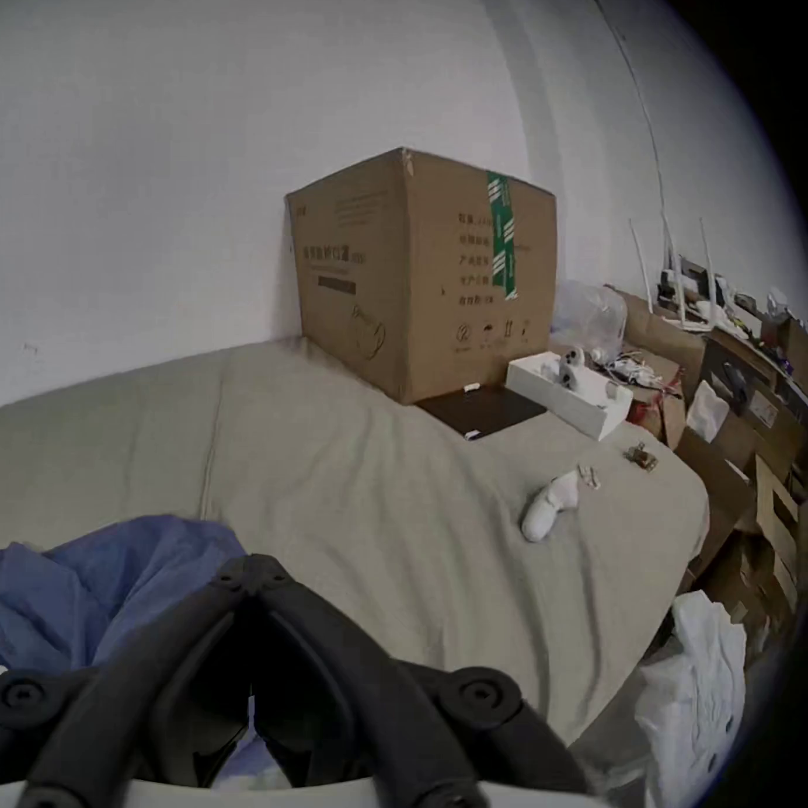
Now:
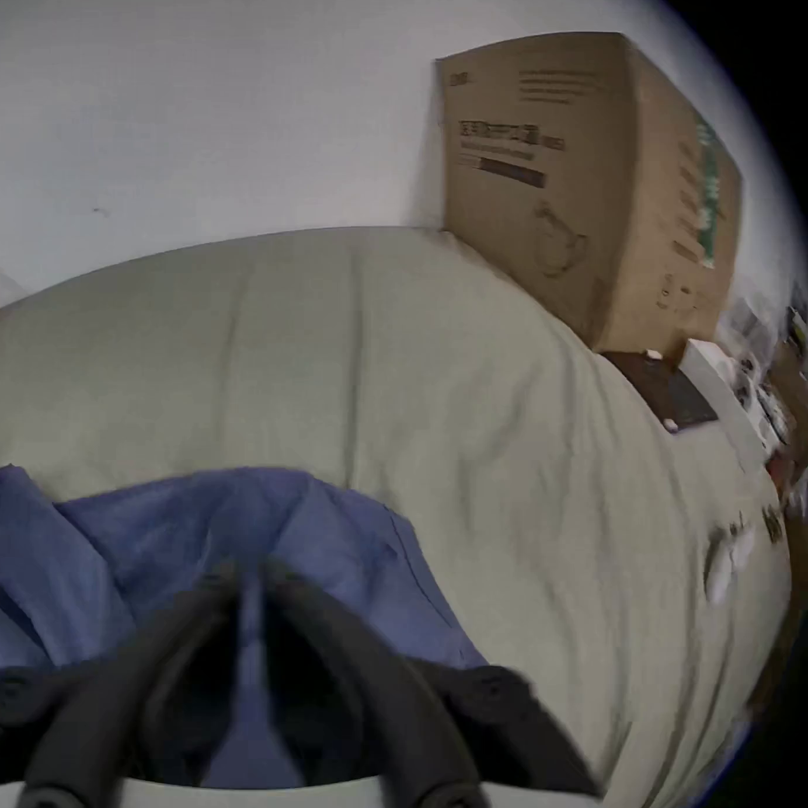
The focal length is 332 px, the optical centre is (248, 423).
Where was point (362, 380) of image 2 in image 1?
[212, 462]
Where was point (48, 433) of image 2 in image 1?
[14, 517]
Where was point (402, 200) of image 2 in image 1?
[267, 318]
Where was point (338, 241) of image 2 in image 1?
[214, 362]
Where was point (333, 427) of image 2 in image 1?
[193, 490]
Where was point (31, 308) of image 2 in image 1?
out of view
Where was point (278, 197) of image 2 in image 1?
[168, 330]
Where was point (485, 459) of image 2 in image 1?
[286, 492]
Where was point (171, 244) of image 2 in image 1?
[87, 373]
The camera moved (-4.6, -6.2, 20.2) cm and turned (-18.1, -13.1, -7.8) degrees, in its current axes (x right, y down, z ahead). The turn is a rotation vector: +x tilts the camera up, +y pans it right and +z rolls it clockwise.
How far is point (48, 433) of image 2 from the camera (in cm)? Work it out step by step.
In image 1: (14, 517)
Lens distortion: too large to triangulate
Depth ~ 35.1 cm
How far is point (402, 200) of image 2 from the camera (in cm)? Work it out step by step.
In image 1: (267, 318)
Lens distortion: too large to triangulate
Depth ~ 68.1 cm
